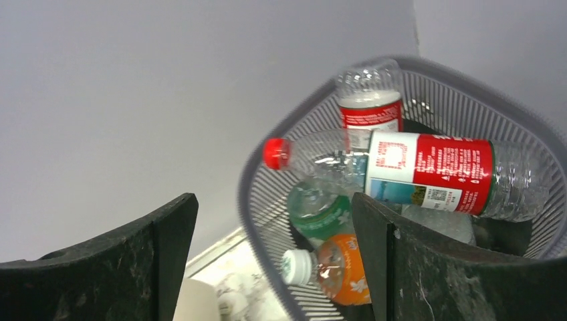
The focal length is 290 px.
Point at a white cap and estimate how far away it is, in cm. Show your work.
Position in the image: (296, 259)
Edges: (296, 249), (296, 284)
Size in pixels = 284 - 249 = 35 px
Physical size ≈ 2.9 cm
Depth = focal length · physical size / size in pixels = 290 · 2.9 / 35 = 24.0 cm
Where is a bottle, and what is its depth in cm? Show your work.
Position in the image: (453, 174)
Edges: (402, 203), (411, 133)
Size in pixels = √((411 - 402)² + (203 - 133)²) = 71 px
Physical size ≈ 5.9 cm
Depth = focal length · physical size / size in pixels = 290 · 5.9 / 71 = 24.1 cm
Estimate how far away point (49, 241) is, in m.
0.472
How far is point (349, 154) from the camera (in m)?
0.257
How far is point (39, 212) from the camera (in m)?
0.425
